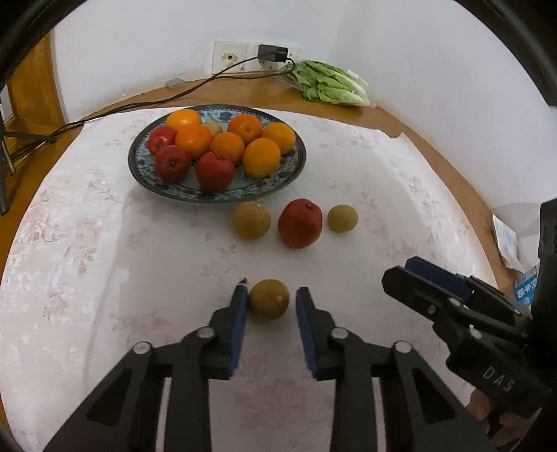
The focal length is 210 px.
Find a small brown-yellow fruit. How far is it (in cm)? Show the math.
Position in the image: (269, 297)
Endpoints: (269, 279), (269, 320)
Span in the image = 320 - 279 = 41 px
True span ≈ 2.3 cm
Distance = focal length · true span / span in the image = 210 · 2.3 / 41 = 11.8 cm
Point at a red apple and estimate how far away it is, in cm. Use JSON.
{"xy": [173, 162], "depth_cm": 14.4}
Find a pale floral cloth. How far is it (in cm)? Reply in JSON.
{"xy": [111, 264], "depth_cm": 12.0}
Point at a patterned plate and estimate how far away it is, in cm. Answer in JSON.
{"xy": [244, 188], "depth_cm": 17.2}
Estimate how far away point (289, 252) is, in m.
0.15
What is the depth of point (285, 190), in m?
0.19
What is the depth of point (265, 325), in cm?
12.3
